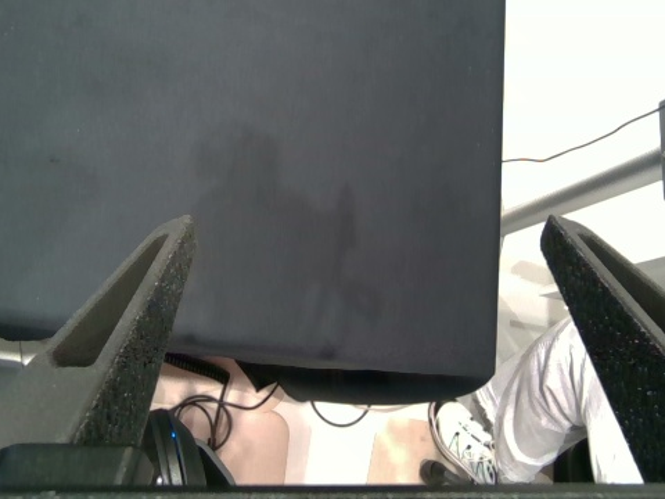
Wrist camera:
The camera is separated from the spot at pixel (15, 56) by 32 cm.
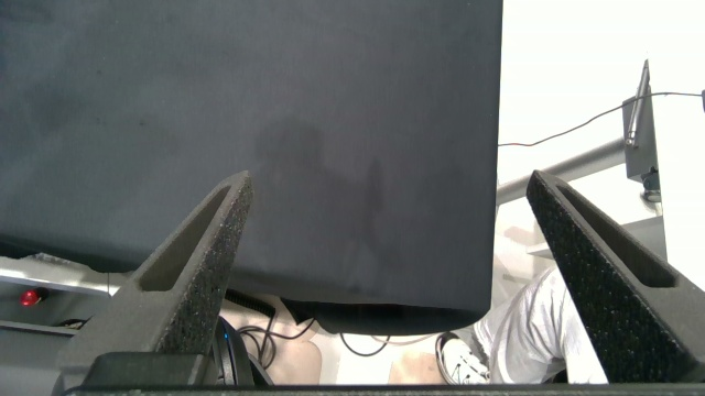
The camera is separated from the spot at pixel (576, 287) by 10 cm.
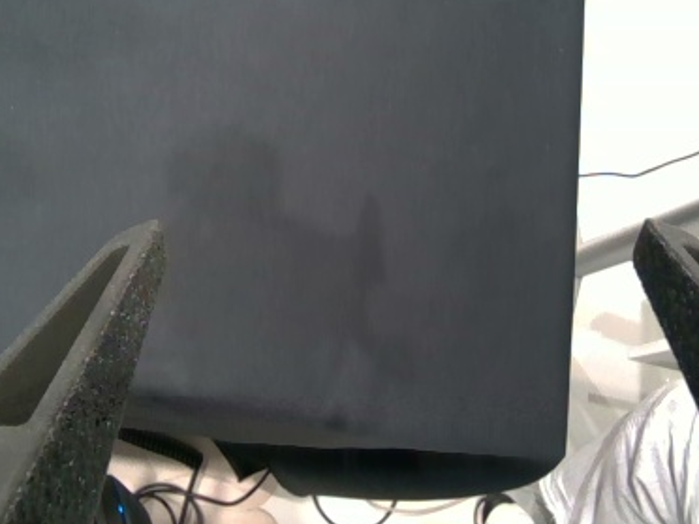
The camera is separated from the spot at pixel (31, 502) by 7 cm.
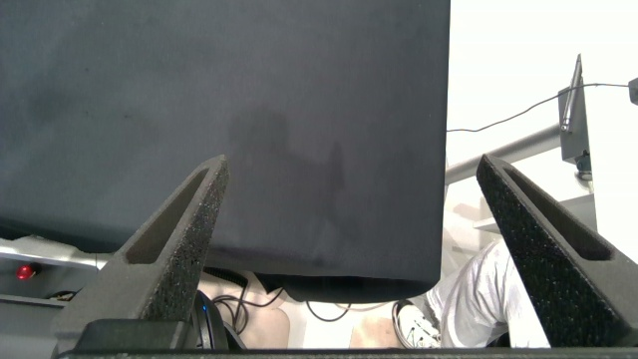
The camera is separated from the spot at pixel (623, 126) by 55 cm.
